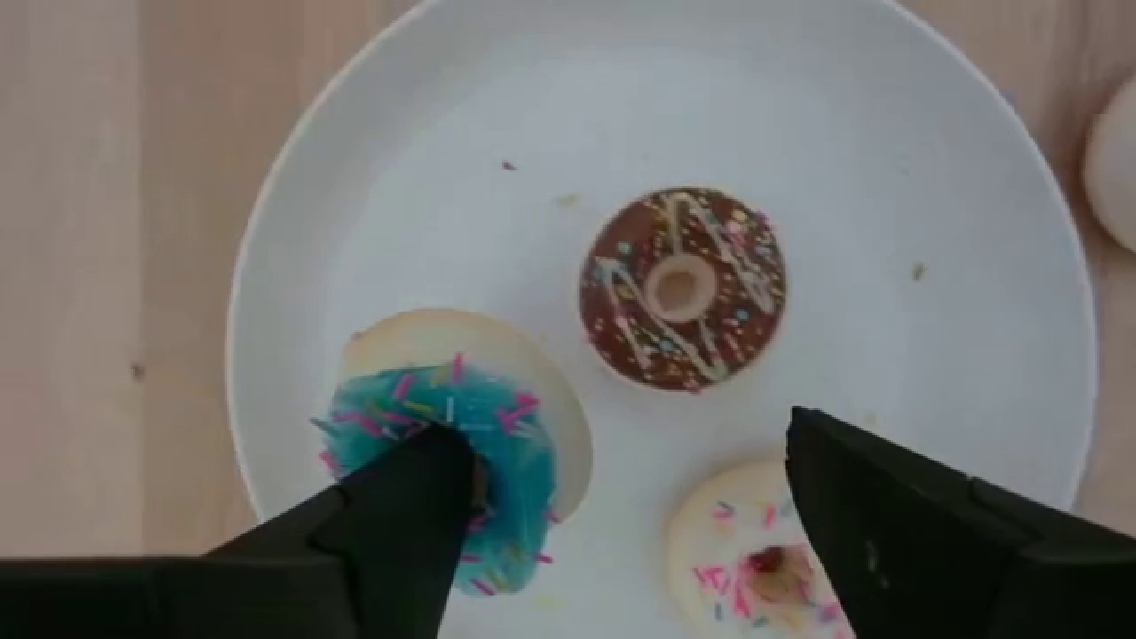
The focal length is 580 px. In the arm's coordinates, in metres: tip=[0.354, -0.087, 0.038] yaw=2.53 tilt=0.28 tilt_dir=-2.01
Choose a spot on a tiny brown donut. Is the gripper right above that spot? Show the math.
Tiny brown donut: pixel (684, 265)
Where the gripper would land: (620, 388)
Offset right in the picture ~ 0.014 m
Offset up in the picture ~ 0.031 m
Picture right, in the arm's axes = (cos(yaw), sin(yaw)) = (cos(2.53), sin(2.53)) = (-0.819, 0.574)
Picture up, in the arm's axes = (-sin(yaw), cos(yaw)) = (-0.574, -0.819)
Move = offset right * picture right + offset up * picture up = 0.014 * (-0.819, 0.574) + 0.031 * (-0.574, -0.819) = (-0.029, -0.017) m
Target = tip + move = (0.354, -0.087) + (-0.029, -0.017) = (0.325, -0.104) m
Distance to move = sqrt((-0.029)**2 + (-0.017)**2) = 0.034 m
Lined up (within 0.02 m)? 0.034 >= 0.02, so no
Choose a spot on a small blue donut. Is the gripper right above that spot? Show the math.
Small blue donut: pixel (455, 396)
Where the gripper would land: (620, 388)
Offset right in the picture ~ -0.026 m
Offset up in the picture ~ 0.010 m
Picture right, in the arm's axes = (cos(yaw), sin(yaw)) = (cos(2.53), sin(2.53)) = (-0.819, 0.574)
Picture up, in the arm's axes = (-sin(yaw), cos(yaw)) = (-0.574, -0.819)
Move = offset right * picture right + offset up * picture up = -0.026 * (-0.819, 0.574) + 0.010 * (-0.574, -0.819) = (0.016, -0.023) m
Target = tip + move = (0.354, -0.087) + (0.016, -0.023) = (0.370, -0.110) m
Distance to move = sqrt(0.016**2 + (-0.023)**2) = 0.028 m
Lined up (within 0.02 m)? 0.028 >= 0.02, so no
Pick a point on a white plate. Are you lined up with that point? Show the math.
White plate: pixel (799, 103)
Where the gripper would land: (620, 388)
Offset right in the picture ~ 0.042 m
Offset up in the picture ~ 0.070 m
Picture right, in the arm's axes = (cos(yaw), sin(yaw)) = (cos(2.53), sin(2.53)) = (-0.819, 0.574)
Picture up, in the arm's axes = (-sin(yaw), cos(yaw)) = (-0.574, -0.819)
Move = offset right * picture right + offset up * picture up = 0.042 * (-0.819, 0.574) + 0.070 * (-0.574, -0.819) = (-0.075, -0.033) m
Target = tip + move = (0.354, -0.087) + (-0.075, -0.033) = (0.279, -0.120) m
Distance to move = sqrt((-0.075)**2 + (-0.033)**2) = 0.082 m
Lined up (within 0.02 m)? 0.082 >= 0.02, so no
